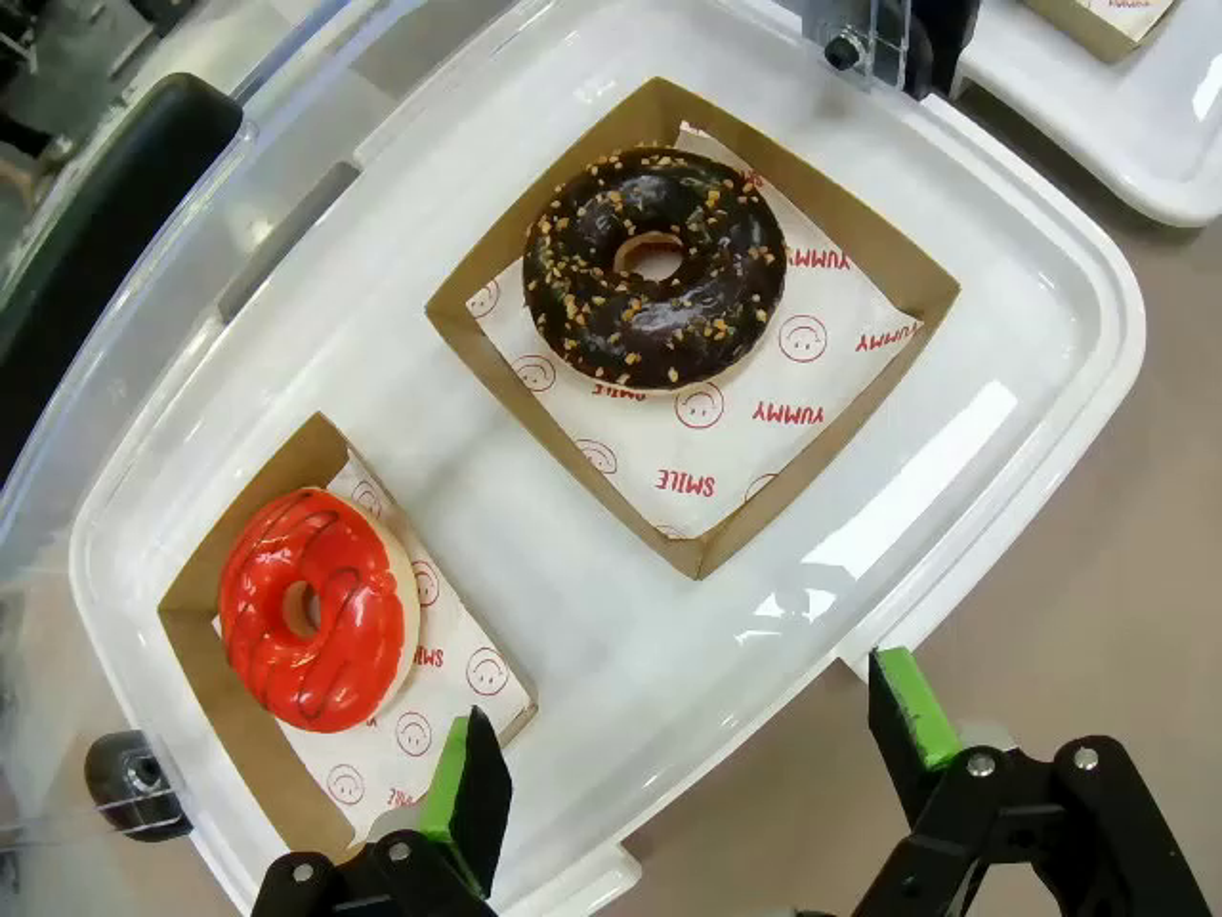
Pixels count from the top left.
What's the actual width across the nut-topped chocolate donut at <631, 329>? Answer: 3.6 in
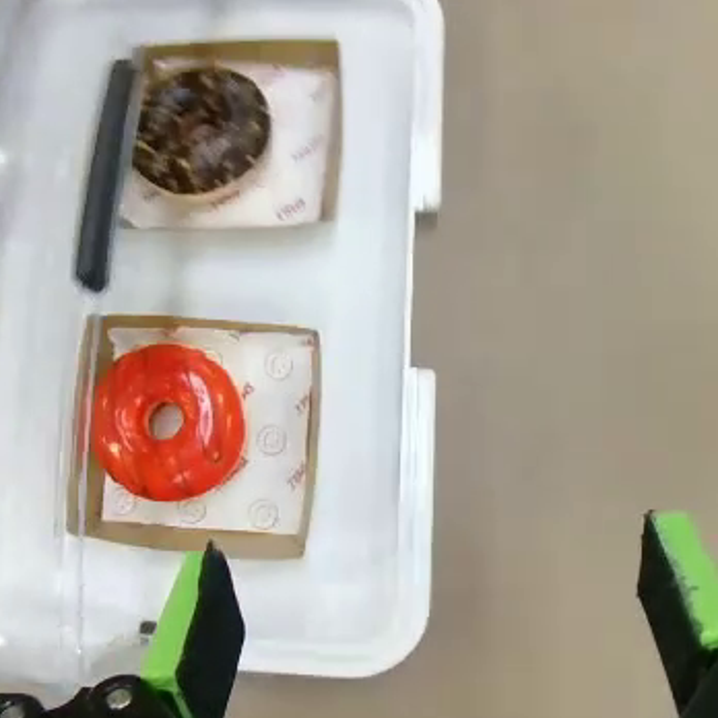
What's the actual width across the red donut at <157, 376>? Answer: 3.4 in
